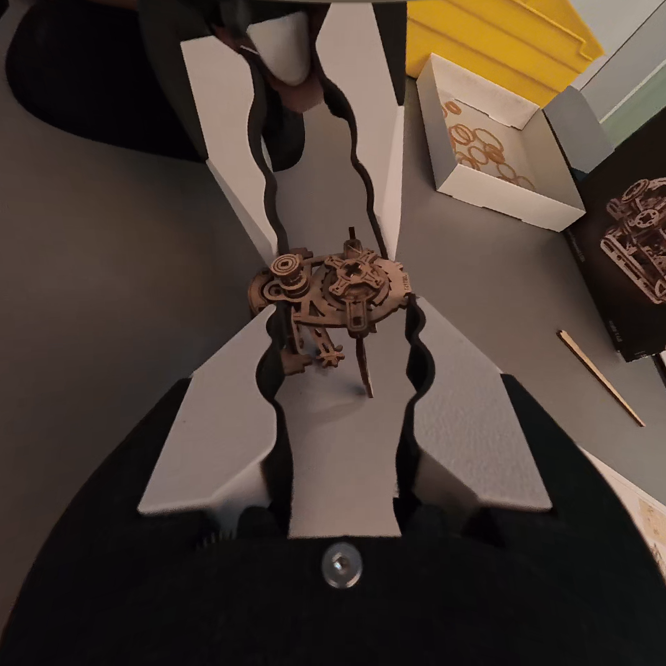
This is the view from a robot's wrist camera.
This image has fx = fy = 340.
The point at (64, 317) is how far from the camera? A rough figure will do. about 17 centimetres
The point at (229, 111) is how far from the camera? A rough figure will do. about 14 centimetres
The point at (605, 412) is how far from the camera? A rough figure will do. about 28 centimetres
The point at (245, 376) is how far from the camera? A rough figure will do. about 9 centimetres
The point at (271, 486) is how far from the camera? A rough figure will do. about 7 centimetres
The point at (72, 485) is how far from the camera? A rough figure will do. about 15 centimetres
